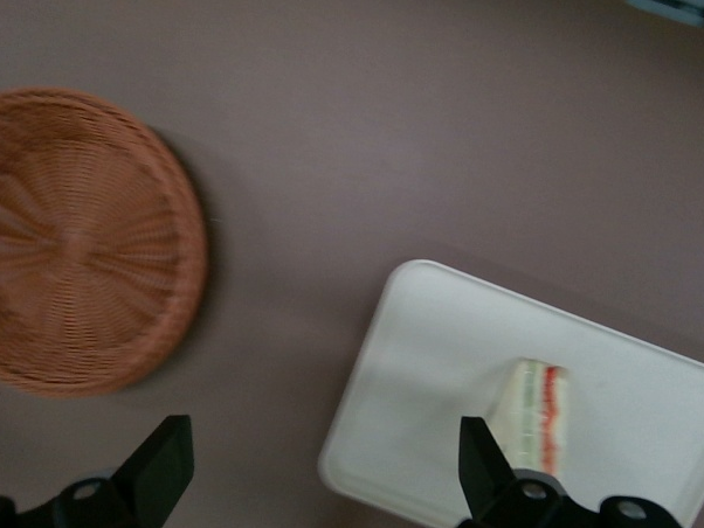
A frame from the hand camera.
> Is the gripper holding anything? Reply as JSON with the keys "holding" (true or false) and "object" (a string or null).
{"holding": false, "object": null}
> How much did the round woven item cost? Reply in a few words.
Can't tell from the photo.
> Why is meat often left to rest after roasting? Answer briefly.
So it keeps its juices.
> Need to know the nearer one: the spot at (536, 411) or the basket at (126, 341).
The spot at (536, 411).
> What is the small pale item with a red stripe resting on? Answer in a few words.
A white tray.
